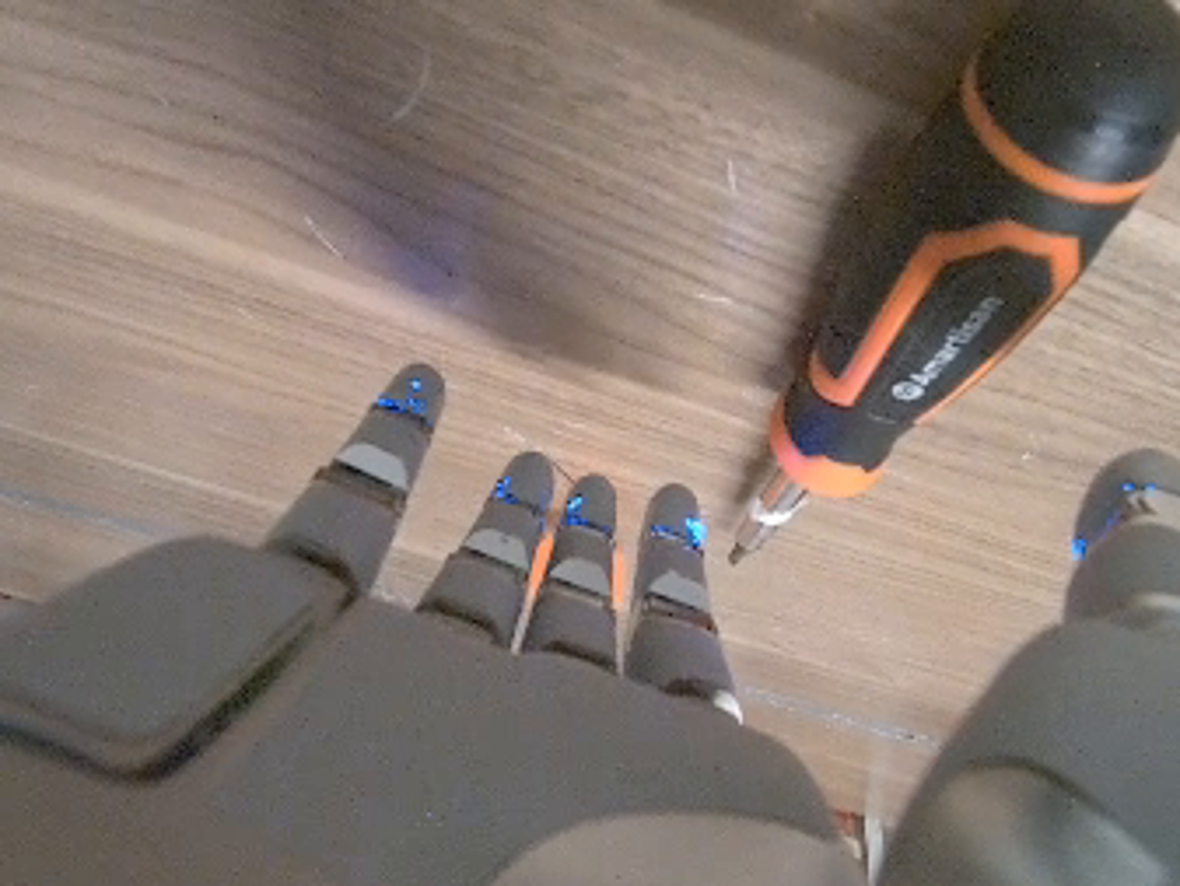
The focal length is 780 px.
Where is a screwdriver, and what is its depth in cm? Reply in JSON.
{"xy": [1041, 148], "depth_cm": 11.5}
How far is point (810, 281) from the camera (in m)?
0.18
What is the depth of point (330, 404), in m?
0.28
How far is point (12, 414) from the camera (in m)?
0.33
